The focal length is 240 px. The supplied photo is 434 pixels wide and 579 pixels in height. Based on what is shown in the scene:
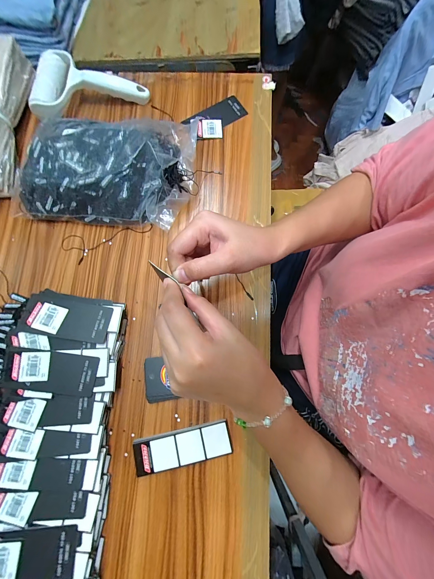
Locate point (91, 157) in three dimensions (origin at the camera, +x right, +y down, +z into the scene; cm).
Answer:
(-18.3, -19.2, 34.4)

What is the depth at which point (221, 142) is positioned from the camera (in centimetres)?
40.2

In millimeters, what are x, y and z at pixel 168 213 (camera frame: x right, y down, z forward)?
(-71, -112, 349)

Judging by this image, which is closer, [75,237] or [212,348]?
[212,348]

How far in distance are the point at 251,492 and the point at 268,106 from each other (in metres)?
0.583

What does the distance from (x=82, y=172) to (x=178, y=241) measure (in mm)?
241

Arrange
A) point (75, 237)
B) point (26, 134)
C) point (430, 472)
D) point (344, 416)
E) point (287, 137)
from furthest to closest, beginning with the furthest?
point (287, 137) > point (26, 134) > point (75, 237) > point (344, 416) > point (430, 472)

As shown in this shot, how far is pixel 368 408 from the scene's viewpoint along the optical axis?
0.209 m

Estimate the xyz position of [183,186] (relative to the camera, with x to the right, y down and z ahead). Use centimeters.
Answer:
(-4.9, -15.3, 34.9)

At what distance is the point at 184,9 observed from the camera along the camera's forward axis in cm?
45.1

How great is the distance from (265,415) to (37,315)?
0.301 meters

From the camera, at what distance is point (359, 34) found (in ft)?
3.346

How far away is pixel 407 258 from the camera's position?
0.196 metres

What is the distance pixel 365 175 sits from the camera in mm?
297

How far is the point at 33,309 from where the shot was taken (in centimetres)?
30.7

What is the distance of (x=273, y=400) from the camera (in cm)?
20.1

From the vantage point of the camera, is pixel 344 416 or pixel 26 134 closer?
pixel 344 416

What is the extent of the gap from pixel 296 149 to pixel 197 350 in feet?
5.385

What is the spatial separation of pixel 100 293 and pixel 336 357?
32.7 cm

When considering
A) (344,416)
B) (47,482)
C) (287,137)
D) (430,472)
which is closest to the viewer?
(430,472)

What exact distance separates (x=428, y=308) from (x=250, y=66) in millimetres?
505

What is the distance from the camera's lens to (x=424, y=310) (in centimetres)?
18.8

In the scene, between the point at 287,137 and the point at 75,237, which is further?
the point at 287,137
